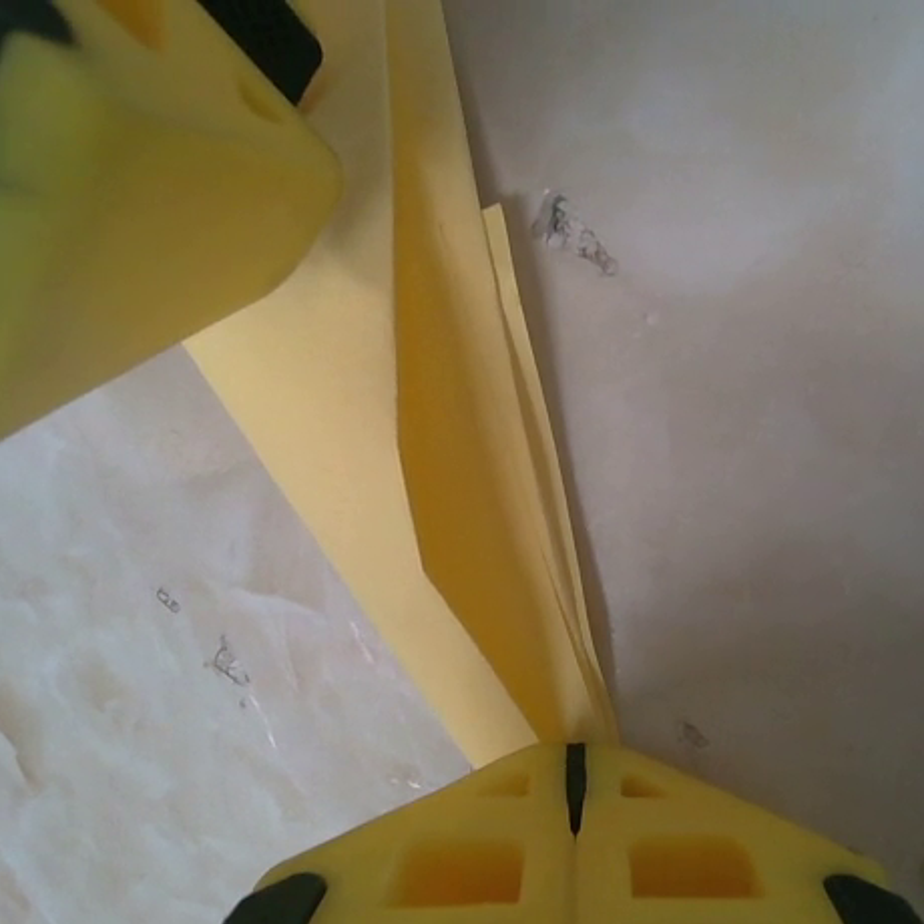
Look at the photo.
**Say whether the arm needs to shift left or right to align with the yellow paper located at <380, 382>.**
For alignment with the yellow paper located at <380, 382>, the direction of travel is left.

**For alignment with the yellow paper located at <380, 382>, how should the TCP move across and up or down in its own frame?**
To center the yellow paper located at <380, 382> on the tool axis, the gripper moves 2.4cm to the left and 4.2cm up.

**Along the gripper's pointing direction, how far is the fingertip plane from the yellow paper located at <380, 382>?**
Counting only the direction the gripper points, the yellow paper located at <380, 382> is ahead of the jaw tips by 2.5cm.

